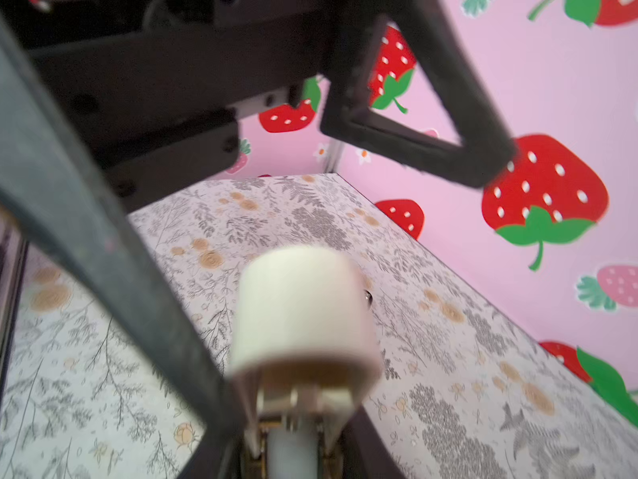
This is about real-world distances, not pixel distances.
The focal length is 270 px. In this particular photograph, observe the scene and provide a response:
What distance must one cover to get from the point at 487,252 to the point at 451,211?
0.11 meters

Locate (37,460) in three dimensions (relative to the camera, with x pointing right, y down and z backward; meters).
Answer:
(-0.240, 0.176, -0.207)

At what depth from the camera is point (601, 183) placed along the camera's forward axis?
0.46 meters

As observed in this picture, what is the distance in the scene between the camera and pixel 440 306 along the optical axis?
510mm

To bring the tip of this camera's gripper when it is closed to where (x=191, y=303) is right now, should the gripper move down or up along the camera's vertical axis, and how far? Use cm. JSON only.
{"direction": "down", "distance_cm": 3.5}

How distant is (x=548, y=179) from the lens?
1.670 feet

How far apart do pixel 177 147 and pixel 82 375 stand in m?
0.32

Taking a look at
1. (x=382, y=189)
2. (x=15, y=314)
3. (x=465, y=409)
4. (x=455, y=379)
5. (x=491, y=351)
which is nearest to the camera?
(x=15, y=314)

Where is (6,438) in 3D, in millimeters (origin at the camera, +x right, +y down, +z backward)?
(-272, 163, -209)

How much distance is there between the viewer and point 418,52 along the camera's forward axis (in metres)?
0.08

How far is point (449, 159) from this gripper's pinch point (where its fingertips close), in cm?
9.0

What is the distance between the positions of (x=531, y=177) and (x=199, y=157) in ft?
2.01

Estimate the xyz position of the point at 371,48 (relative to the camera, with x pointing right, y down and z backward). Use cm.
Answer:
(1.8, -6.4, -9.6)

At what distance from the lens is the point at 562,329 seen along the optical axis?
0.52 m

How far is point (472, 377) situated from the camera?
16.32 inches

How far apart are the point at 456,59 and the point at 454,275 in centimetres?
59.1

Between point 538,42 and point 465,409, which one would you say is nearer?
point 465,409

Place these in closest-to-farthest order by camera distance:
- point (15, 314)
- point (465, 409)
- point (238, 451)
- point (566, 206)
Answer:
point (238, 451), point (15, 314), point (465, 409), point (566, 206)

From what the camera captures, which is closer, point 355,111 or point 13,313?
point 355,111

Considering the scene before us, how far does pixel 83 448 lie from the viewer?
0.22 meters

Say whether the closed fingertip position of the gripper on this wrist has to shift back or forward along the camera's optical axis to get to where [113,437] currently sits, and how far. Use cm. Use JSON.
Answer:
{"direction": "forward", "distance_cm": 14.0}

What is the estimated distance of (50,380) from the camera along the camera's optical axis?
0.25 metres

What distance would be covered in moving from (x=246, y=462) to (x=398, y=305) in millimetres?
451

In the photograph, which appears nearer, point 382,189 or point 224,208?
point 224,208

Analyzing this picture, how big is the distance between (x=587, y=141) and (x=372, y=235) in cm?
36.9

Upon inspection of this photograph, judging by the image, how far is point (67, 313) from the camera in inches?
11.69

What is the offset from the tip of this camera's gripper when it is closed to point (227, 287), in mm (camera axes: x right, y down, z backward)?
(-130, 20, -302)
